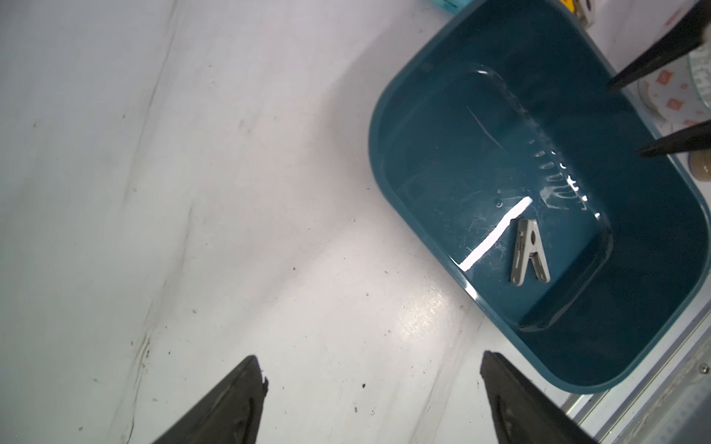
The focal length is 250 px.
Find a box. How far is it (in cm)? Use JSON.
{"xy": [443, 154], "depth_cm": 21.1}
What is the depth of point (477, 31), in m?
0.18
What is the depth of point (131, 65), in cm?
18.2
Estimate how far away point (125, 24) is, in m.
0.18
